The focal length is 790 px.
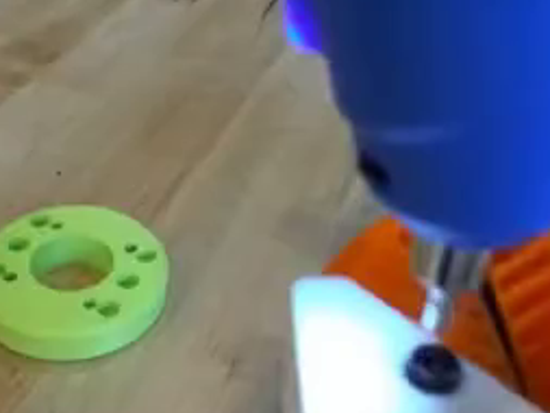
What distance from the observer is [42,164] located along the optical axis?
0.455 m

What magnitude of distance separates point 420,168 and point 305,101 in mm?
456

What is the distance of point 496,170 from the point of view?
91mm

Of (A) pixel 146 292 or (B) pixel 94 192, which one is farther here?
(B) pixel 94 192

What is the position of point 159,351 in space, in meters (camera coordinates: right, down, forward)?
(-0.052, 0.065, 0.360)

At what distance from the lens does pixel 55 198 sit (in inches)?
17.02

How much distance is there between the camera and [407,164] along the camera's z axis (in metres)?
0.095

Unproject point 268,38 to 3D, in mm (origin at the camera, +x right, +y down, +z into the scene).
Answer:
(-5, -133, 616)

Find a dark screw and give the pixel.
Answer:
(433, 372)

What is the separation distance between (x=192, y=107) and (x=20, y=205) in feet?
0.469

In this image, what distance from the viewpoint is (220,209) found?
1.452 ft

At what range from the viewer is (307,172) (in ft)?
1.577

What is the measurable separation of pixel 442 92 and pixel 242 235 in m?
0.347

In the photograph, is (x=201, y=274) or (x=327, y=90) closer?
(x=201, y=274)

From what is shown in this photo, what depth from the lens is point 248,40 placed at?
609 millimetres

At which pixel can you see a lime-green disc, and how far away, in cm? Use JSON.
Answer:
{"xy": [70, 283], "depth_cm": 37.9}

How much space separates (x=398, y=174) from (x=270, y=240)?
33.1 centimetres

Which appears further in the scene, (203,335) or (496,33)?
(203,335)

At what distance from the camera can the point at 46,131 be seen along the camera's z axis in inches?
18.94
